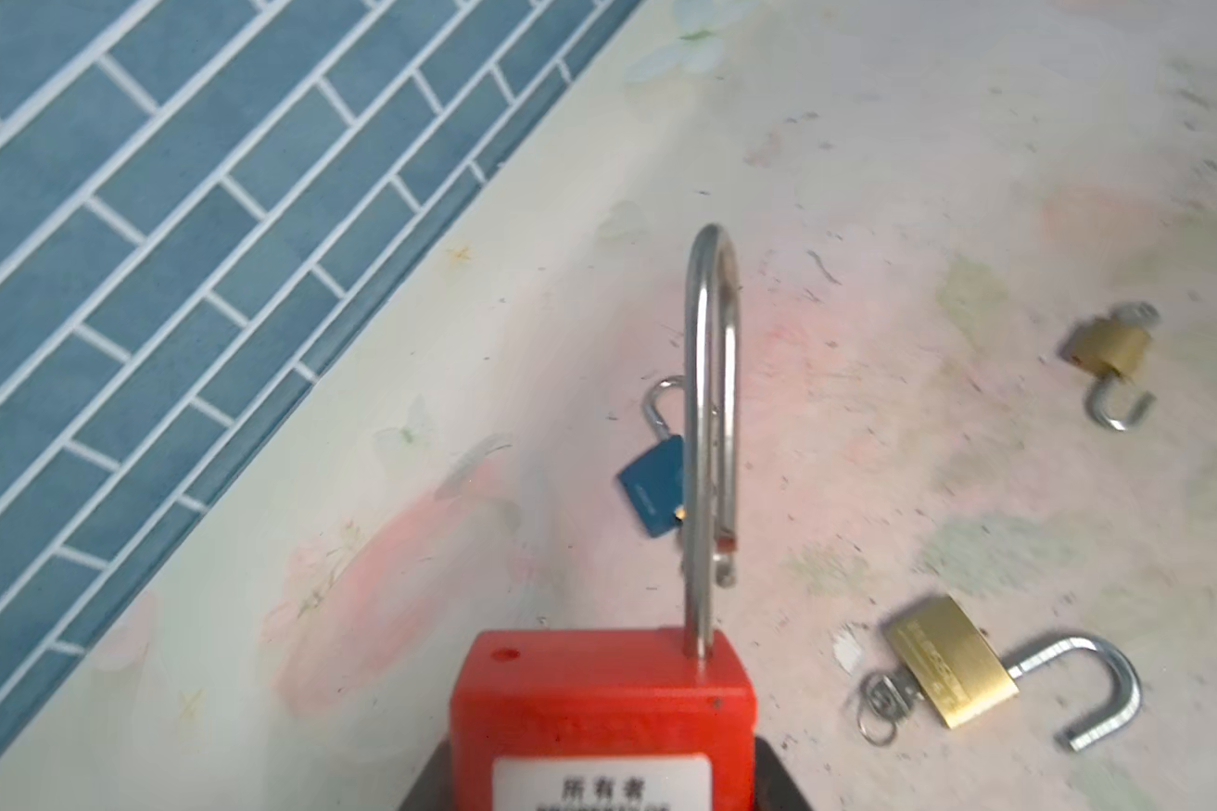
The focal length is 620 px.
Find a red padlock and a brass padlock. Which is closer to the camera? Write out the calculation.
Red padlock: pixel (602, 726), depth ≈ 7.6 cm
Brass padlock: pixel (1109, 343), depth ≈ 25.1 cm
Depths: 7.6 < 25.1
Closer: red padlock
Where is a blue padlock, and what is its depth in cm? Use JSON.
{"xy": [652, 478], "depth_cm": 30.1}
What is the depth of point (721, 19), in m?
0.500
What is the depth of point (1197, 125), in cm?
29.3
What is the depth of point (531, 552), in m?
0.325
